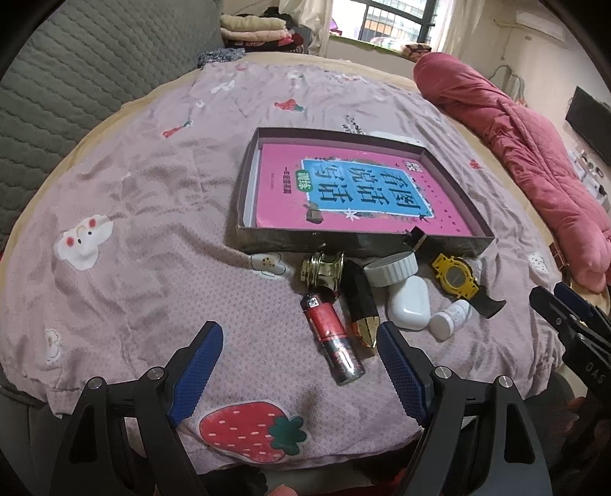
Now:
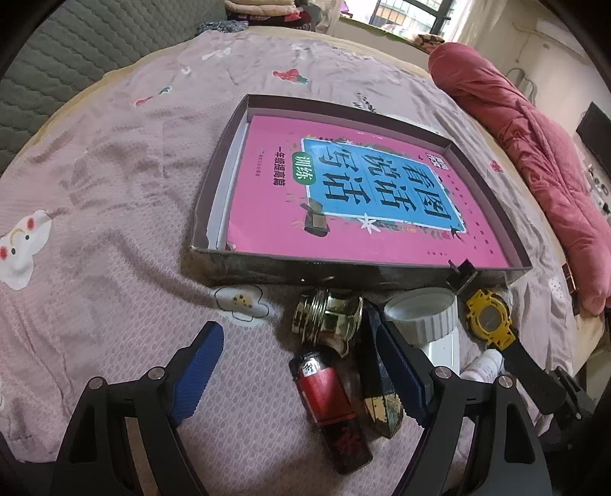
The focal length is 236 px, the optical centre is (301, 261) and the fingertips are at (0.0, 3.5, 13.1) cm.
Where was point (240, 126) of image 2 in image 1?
[255, 153]
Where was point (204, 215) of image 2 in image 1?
[241, 211]
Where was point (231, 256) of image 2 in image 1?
[261, 230]
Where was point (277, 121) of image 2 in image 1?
[282, 147]
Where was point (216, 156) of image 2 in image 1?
[244, 175]
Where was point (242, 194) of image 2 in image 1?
[262, 200]
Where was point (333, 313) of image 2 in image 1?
[325, 263]
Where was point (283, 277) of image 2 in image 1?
[293, 244]
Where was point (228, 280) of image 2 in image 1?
[259, 249]
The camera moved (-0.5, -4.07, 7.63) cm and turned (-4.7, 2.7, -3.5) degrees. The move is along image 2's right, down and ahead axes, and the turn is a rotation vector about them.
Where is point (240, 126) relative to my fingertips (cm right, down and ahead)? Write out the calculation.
In image 1: (255, 153)
Lens distortion: too large to triangulate
Estimated depth ≈ 20.9 cm
Right of the camera ≈ -6.3 cm
Down from the camera ≈ -13.9 cm
From the fingertips = (right, down, depth) − fingertips = (-6.3, -13.9, 20.9) − (0.0, 3.5, 13.1) = (-6.3, -17.4, 7.8) cm
Would the fingertips close on that exact spot? no
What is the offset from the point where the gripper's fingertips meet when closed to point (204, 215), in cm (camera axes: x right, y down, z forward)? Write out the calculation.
In image 1: (241, 211)
Lens distortion: small
Without the rotation = (241, 211) rotated by (4.7, -2.7, 3.5) degrees = (231, 185)
Disparity in y = 185 − 215 = -30 px
Pixels from centre = 185 − 261 = -76 px
Depth = (focal length × move down − pixels from centre × move ahead) / disparity = (236 × (-4.07) − (-76) × 7.63) / (-30) = (-960.52 − (-579.88)) / (-30) = -380.64 / (-30) = 12.7 cm
Right of the camera ≈ -5.6 cm
Down from the camera ≈ -2.7 cm
From the fingertips = (right, down, depth) − fingertips = (-5.6, -2.7, 12.7) − (0.0, 3.5, 13.1) = (-5.6, -6.2, -0.4) cm
Would the fingertips close on that exact spot? no
